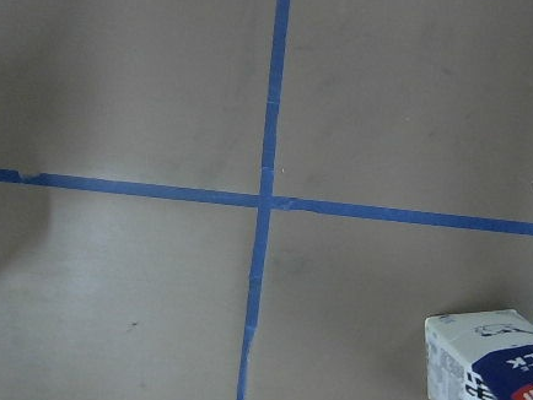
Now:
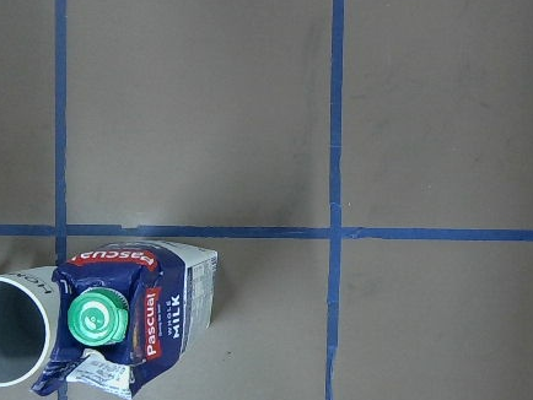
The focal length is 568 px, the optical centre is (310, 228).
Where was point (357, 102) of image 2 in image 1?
[302, 53]
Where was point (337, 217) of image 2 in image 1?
[268, 184]
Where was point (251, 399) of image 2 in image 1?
[156, 376]
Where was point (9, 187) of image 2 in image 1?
out of view
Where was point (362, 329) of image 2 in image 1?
[286, 310]
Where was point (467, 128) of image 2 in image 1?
[423, 96]
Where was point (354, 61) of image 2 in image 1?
[302, 5]
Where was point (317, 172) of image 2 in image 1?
[249, 130]
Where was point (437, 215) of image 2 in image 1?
[380, 192]
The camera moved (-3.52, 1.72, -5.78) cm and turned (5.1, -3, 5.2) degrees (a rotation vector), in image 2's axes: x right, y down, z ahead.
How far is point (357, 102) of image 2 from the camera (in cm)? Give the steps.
Match in image 1: (302, 53)
Lens distortion: small
Corrected for the turn = (302, 53) rotated by (-5.1, 3, -5.2) degrees = (318, 107)
Parallax in x = 318 − 357 = -39 px
Pixels from centre = 318 − 310 = 8 px
Depth = (focal length × move right − pixels from centre × move ahead) / parallax = (568 × (-3.52) − 8 × (-5.78)) / (-39) = (-1999.36 − (-46.24)) / (-39) = -1953.12 / (-39) = 50.1 cm
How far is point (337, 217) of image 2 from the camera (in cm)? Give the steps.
Match in image 1: (268, 184)
Lens distortion: small
Corrected for the turn = (268, 184) rotated by (-5.1, 3, -5.2) degrees = (296, 237)
Parallax in x = 296 − 337 = -41 px
Pixels from centre = 296 − 310 = -14 px
Depth = (focal length × move right − pixels from centre × move ahead) / parallax = (568 × (-3.52) − (-14) × (-5.78)) / (-41) = (-1999.36 − 80.92) / (-41) = -2080.28 / (-41) = 50.7 cm
